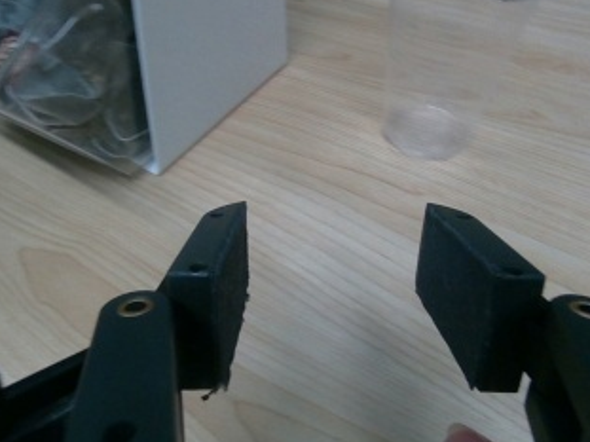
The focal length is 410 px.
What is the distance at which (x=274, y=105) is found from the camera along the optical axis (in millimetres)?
256

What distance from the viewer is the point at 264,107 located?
0.837 ft

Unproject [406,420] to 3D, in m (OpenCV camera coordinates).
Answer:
(0.039, 0.070, 0.144)

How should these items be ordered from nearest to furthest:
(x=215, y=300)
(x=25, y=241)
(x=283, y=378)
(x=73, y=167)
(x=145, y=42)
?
(x=215, y=300), (x=283, y=378), (x=145, y=42), (x=25, y=241), (x=73, y=167)

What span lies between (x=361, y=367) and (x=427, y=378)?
2.4 centimetres

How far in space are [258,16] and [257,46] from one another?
0.66 inches

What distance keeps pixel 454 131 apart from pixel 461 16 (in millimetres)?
61

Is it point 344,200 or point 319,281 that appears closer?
point 319,281

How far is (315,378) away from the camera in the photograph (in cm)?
15.4

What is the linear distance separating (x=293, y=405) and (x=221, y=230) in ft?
0.293

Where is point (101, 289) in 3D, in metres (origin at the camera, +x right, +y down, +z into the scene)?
(-0.085, 0.030, 0.180)

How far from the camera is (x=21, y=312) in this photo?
0.572 ft

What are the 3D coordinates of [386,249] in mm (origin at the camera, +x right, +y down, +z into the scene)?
(41, 13, 188)

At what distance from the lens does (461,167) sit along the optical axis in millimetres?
217

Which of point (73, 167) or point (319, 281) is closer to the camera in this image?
point (319, 281)

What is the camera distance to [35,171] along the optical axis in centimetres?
22.7

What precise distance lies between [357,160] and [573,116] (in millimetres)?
134

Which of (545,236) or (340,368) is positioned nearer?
(340,368)

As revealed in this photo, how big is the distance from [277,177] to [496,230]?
0.109 metres

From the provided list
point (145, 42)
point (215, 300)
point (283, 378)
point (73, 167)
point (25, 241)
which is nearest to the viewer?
point (215, 300)

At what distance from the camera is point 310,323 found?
0.167 meters

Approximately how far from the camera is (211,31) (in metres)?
0.208

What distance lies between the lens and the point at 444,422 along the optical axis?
0.143m
